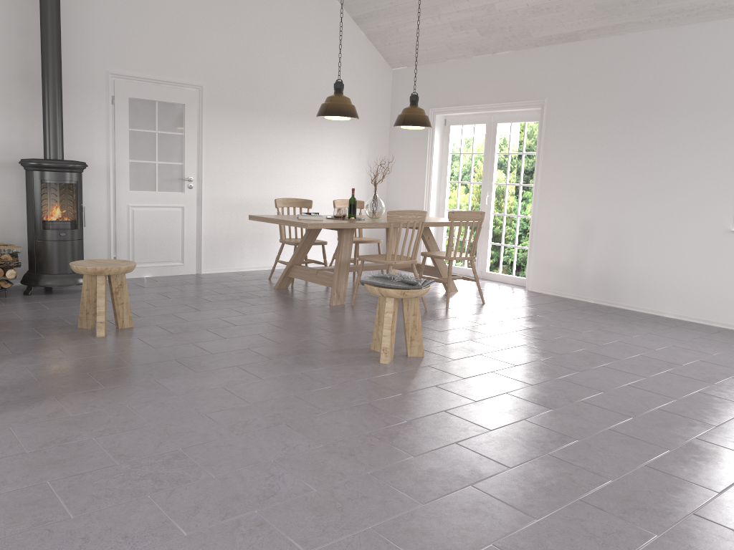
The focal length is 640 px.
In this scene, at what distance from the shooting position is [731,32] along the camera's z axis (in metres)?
5.39

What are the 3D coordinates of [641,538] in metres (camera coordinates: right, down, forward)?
(0.91, 0.87, 2.10)

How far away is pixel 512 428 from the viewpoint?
3015 mm

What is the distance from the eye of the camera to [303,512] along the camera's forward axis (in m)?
2.17

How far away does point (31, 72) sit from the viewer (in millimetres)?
5825

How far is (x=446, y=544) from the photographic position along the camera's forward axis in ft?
6.62

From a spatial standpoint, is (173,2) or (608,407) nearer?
(608,407)

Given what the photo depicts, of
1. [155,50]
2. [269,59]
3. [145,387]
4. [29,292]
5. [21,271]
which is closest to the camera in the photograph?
[145,387]

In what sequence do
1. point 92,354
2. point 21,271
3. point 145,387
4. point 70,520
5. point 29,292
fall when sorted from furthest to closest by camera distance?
point 21,271 > point 29,292 > point 92,354 > point 145,387 > point 70,520

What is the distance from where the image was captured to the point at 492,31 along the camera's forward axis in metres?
6.98

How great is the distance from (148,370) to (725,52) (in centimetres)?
528

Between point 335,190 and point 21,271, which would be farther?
point 335,190

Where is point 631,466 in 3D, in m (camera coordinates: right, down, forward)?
(1.11, 0.80, 2.66)

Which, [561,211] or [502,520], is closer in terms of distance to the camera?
[502,520]

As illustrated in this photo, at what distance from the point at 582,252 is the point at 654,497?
14.7 feet

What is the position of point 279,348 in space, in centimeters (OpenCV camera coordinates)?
(-58, 49, 423)

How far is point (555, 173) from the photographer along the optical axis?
6.77 m

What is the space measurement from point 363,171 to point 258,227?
5.72ft

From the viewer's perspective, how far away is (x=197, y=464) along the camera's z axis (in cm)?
249

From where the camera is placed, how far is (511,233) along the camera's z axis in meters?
7.51

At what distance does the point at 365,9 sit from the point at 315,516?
6917 mm

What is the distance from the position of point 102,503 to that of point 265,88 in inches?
236

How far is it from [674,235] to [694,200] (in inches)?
13.8
